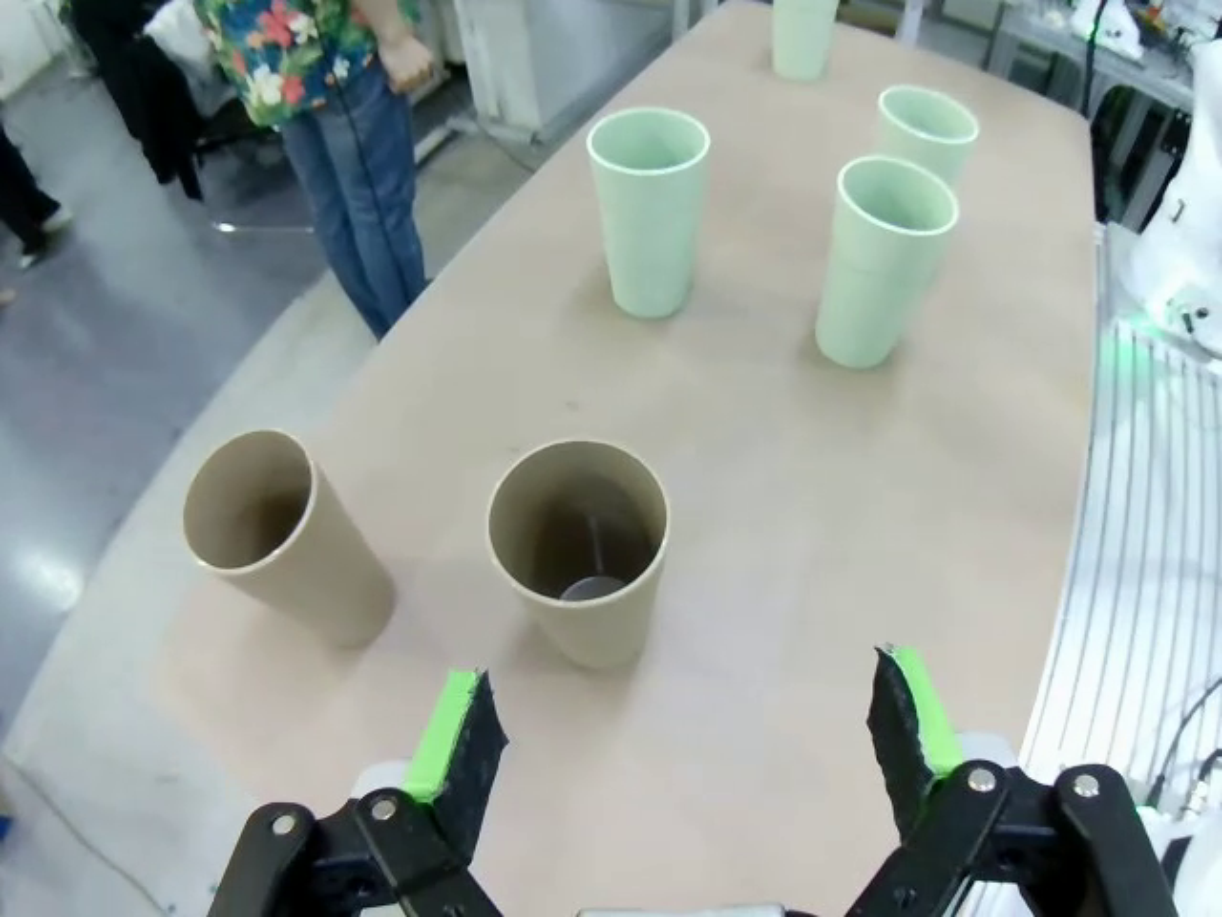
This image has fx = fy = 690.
the mint cup near x=646, y=151 is the destination; in depth from the camera, the tan cup near x=298, y=564 goes farther
The tan cup near x=298, y=564 is the target; the vertical direction the mint cup near x=646, y=151 needs to travel in the image is down.
from the camera's view, the mint cup near x=646, y=151 is, relative to the tan cup near x=298, y=564, on the right.
